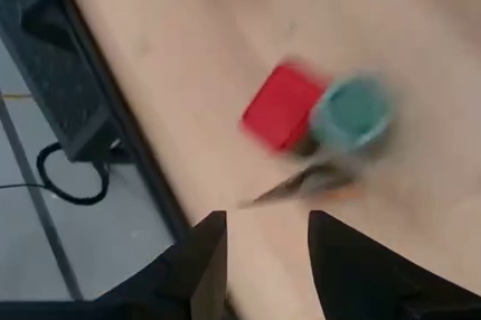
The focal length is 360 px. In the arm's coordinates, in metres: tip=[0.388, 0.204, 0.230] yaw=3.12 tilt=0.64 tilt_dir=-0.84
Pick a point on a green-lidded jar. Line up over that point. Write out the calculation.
Green-lidded jar: at (350, 118)
Spot straight below the gripper: (372, 209)
Offset right in the picture ≈ 0.002 m
Offset up in the picture ≈ 0.058 m
Picture right, in the arm's axes = (cos(yaw), sin(yaw)) = (cos(3.12), sin(3.12)) = (-1.000, 0.022)
Picture up, in the arm's axes = (-sin(yaw), cos(yaw)) = (-0.022, -1.000)
Move = offset right × picture right + offset up × picture up = 0.002 × (-1.000, 0.022) + 0.058 × (-0.022, -1.000) = (-0.003, -0.058) m
New position = tip + move = (0.388, 0.204) + (-0.003, -0.058) = (0.385, 0.146) m
Distance to move = √((-0.003)² + (-0.058)²) = 0.058 m
Lined up to begin with (within 0.02 m)? 0.058 ≥ 0.02, so no
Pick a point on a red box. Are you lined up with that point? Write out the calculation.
Red box: at (282, 106)
Spot straight below the gripper: (372, 209)
Offset right in the picture ≈ -0.051 m
Offset up in the picture ≈ 0.077 m
Picture right, in the arm's axes = (cos(yaw), sin(yaw)) = (cos(3.12), sin(3.12)) = (-1.000, 0.022)
Picture up, in the arm's axes = (-sin(yaw), cos(yaw)) = (-0.022, -1.000)
Move = offset right × picture right + offset up × picture up = -0.051 × (-1.000, 0.022) + 0.077 × (-0.022, -1.000) = (0.049, -0.078) m
New position = tip + move = (0.388, 0.204) + (0.049, -0.078) = (0.437, 0.126) m
Distance to move = √(0.049² + (-0.078)²) = 0.092 m
Lined up (within 0.02 m)? 0.092 ≥ 0.02, so no
